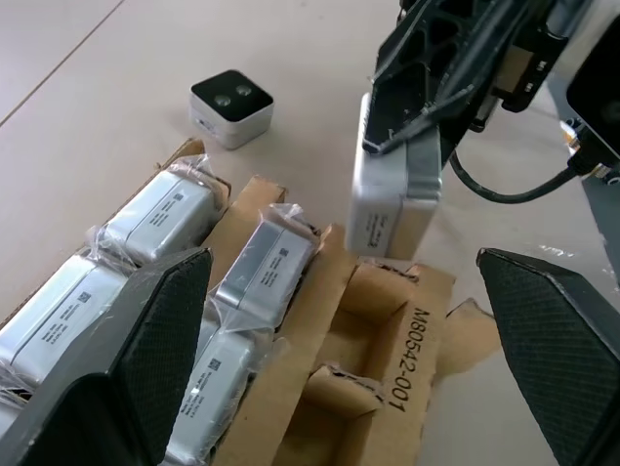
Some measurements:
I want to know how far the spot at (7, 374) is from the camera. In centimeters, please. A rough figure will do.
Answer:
11 cm.
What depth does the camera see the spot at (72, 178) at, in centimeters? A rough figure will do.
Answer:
19 cm.
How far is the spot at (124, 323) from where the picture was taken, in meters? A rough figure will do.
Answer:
0.06 m.
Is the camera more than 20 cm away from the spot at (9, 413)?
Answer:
No.
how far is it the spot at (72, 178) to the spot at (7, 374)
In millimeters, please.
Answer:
111 mm.
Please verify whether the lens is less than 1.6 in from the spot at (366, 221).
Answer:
No.
